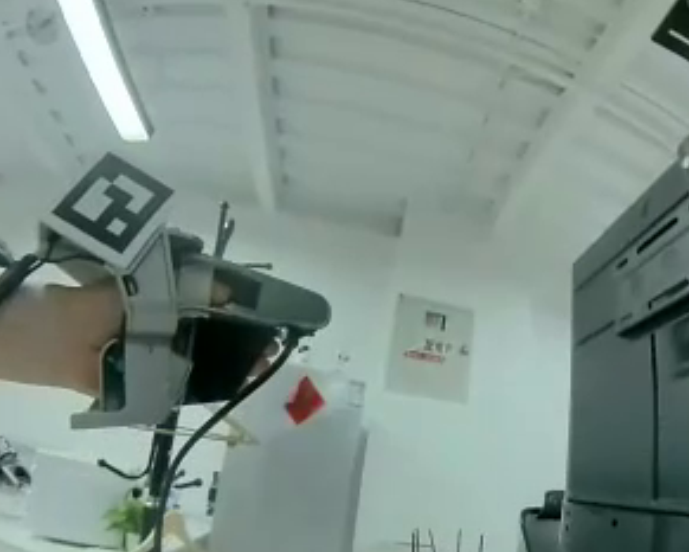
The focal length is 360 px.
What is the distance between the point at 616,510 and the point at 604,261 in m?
0.498

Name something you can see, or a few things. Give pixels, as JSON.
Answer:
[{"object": "cable", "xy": [221, 413]}]

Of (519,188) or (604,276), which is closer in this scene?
(604,276)

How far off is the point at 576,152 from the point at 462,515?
213.0 centimetres

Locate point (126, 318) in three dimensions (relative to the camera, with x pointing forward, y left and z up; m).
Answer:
(0.199, 0.123, -0.018)

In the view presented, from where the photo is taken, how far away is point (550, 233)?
93.30 inches

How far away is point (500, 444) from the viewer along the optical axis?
5.438 feet

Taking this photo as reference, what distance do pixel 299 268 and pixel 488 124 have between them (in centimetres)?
140.2

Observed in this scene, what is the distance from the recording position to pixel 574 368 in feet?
2.038

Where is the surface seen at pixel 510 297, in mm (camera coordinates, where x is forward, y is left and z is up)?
(2127, -1043, -98)

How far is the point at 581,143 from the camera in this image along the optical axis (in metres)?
1.729

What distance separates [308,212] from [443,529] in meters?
2.213

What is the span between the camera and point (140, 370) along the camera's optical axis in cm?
20.2

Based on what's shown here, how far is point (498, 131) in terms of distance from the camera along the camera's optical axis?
6.143 feet

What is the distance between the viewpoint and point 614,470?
1.265 ft

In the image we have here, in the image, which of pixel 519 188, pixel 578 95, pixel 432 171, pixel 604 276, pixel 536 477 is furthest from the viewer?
pixel 432 171

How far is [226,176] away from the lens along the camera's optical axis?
2.684 m

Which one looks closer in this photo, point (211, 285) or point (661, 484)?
point (211, 285)
